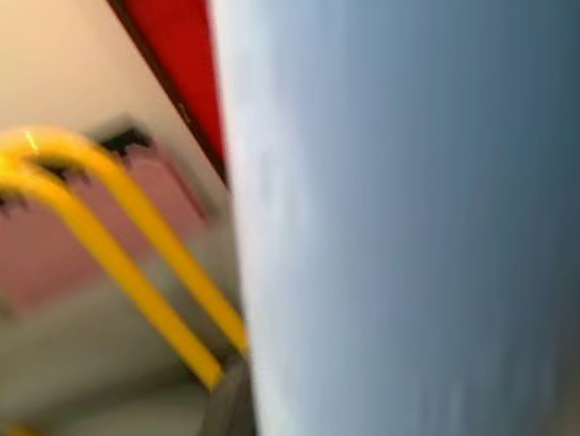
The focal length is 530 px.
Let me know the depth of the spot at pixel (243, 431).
7.4 cm
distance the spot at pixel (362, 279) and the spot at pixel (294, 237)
0.9 cm
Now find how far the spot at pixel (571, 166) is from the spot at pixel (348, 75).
2.7 cm
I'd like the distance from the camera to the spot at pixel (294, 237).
6.1 cm
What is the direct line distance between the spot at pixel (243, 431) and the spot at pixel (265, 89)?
4.6 cm
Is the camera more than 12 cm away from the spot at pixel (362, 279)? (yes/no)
No
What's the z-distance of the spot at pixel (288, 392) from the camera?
6.7 cm
